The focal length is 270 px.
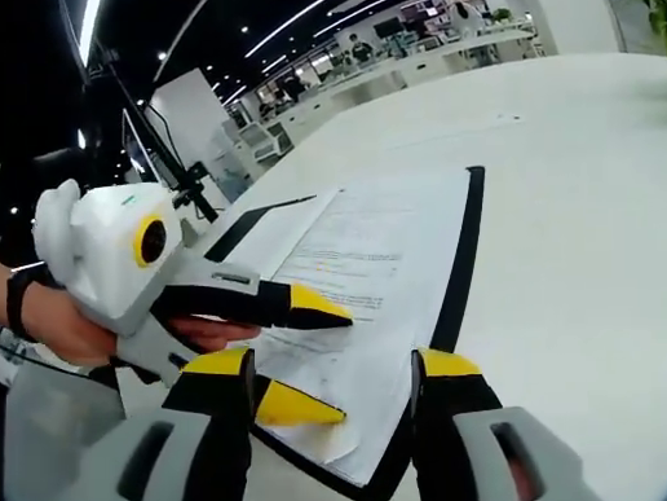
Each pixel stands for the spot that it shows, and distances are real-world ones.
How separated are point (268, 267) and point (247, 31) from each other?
5401 millimetres

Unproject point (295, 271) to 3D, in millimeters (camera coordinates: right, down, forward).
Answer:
(-39, 22, 281)

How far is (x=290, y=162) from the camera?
752 mm

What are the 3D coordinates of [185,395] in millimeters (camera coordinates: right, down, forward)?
(-46, 46, 68)

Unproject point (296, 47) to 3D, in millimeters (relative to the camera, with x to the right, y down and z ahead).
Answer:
(-741, -4169, 4464)

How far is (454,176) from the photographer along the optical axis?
0.273 m

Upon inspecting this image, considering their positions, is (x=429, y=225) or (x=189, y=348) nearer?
(x=189, y=348)

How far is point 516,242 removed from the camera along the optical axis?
0.572 feet

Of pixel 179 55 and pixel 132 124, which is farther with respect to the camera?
pixel 179 55

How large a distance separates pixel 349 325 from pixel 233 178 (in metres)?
4.257

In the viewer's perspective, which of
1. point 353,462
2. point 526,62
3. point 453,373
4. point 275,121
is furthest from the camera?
point 275,121

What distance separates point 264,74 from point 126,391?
19.372ft

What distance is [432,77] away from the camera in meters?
1.763

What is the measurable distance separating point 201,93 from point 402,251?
5103 mm

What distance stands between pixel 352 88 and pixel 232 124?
6.099 ft

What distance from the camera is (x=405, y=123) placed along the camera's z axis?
0.520 m

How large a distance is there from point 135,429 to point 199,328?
0.459 ft

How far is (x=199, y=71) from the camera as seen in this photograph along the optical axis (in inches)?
148.96

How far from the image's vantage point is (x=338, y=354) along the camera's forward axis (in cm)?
17.3

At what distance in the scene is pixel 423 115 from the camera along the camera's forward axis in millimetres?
513

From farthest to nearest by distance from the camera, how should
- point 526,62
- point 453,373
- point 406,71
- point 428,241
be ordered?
point 406,71 → point 526,62 → point 428,241 → point 453,373

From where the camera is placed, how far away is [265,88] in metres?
4.615

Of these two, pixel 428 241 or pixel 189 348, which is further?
pixel 428 241
